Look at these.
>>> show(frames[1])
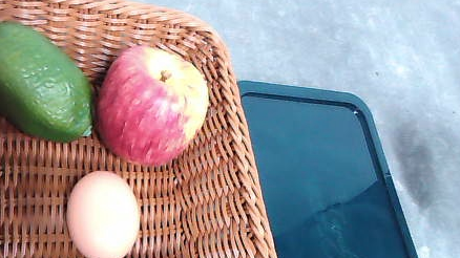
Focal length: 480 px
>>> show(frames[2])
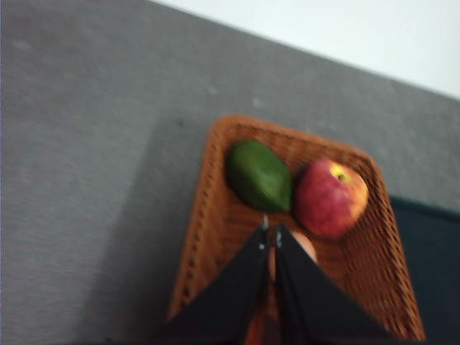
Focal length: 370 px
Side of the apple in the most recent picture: right.
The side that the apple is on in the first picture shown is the left.
